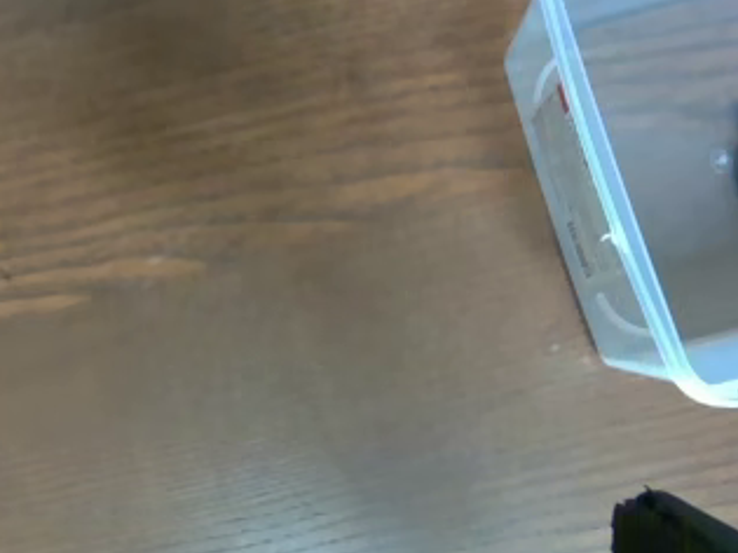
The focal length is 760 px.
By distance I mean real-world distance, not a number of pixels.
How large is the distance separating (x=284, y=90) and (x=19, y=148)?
139mm

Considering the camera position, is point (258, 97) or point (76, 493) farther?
point (258, 97)

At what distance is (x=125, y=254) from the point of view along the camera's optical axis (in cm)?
36.5

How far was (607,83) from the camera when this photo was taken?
15.54 inches

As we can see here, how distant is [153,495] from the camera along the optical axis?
355 mm

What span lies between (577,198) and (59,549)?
0.29 meters

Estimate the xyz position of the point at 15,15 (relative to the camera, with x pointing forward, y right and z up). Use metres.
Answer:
(0.373, -0.185, 0.138)

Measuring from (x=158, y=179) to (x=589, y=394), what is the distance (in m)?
0.23

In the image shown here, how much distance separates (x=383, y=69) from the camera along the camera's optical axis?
386 mm

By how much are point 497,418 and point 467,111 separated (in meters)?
0.15

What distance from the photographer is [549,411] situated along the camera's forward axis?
0.38 m

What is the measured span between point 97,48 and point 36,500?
0.754 ft

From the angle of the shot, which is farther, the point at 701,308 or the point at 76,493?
the point at 701,308

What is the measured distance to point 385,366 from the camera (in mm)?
371

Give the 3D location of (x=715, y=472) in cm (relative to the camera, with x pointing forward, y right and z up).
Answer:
(37.9, 15.6, -9.0)

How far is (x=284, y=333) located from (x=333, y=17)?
0.532 ft

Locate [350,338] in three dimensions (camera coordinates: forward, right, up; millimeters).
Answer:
(371, -10, -30)

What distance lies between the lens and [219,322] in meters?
0.37

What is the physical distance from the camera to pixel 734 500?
0.38 meters

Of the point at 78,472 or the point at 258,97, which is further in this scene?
the point at 258,97

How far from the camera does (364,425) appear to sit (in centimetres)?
36.7
